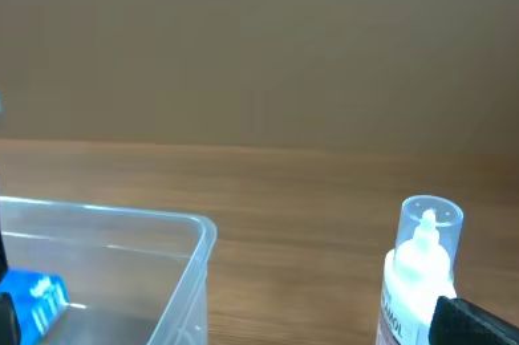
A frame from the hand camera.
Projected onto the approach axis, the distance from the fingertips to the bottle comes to 11.0 cm.
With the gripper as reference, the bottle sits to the right.
